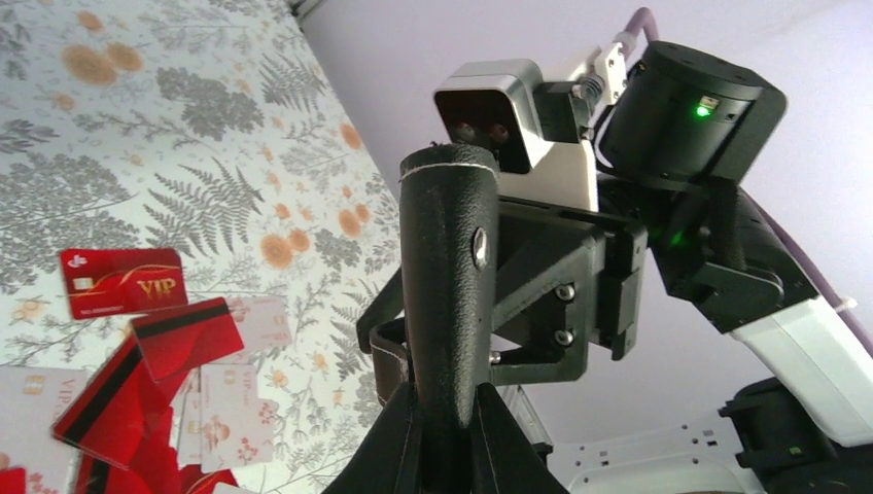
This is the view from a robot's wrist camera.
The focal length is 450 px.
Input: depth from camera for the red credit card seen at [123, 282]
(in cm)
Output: 35.2 centimeters
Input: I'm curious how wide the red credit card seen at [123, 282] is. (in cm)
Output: 5.2 centimeters
